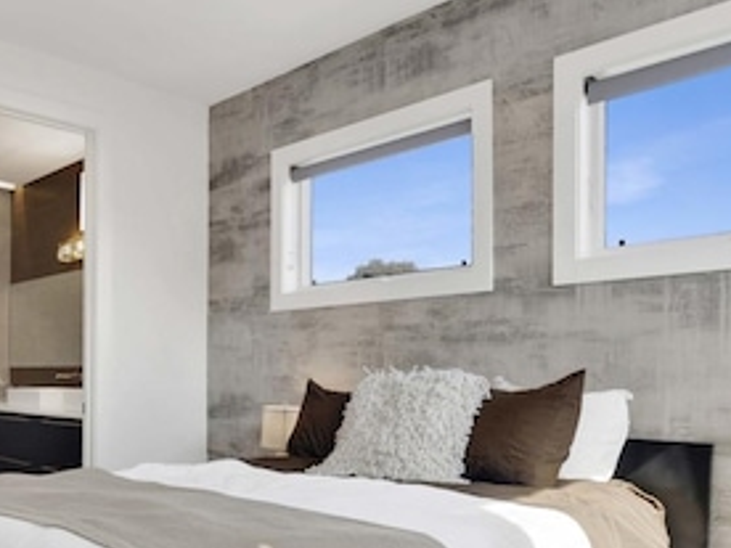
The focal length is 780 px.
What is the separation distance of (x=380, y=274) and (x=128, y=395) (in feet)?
5.18

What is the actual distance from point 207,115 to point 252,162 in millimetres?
578

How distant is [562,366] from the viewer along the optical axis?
10.4 feet

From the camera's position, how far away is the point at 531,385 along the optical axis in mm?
3225

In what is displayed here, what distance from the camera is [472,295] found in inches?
137

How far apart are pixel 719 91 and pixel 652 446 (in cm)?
128

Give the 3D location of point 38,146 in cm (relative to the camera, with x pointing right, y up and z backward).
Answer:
(-221, 85, -517)

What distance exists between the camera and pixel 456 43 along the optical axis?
3.70m

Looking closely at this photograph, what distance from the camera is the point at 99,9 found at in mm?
3625

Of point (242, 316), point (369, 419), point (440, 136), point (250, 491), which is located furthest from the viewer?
point (242, 316)

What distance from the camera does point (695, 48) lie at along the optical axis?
3.06 metres

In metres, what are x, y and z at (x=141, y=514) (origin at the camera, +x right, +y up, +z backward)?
(-0.55, -0.59, -1.80)

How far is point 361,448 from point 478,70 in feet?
5.80

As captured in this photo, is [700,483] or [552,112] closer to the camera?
[700,483]

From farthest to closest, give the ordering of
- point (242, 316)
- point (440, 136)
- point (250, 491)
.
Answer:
point (242, 316) → point (440, 136) → point (250, 491)

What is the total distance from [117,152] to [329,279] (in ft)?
4.57

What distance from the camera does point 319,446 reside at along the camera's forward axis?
326 centimetres

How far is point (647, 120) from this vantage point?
3.20 metres

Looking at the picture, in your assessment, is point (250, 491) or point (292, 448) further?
point (292, 448)

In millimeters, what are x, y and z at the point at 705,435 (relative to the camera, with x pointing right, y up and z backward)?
(1144, -563, -2766)

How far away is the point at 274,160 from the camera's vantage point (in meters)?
4.43

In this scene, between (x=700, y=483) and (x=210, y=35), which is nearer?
(x=700, y=483)

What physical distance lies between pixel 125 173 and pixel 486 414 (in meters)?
2.62
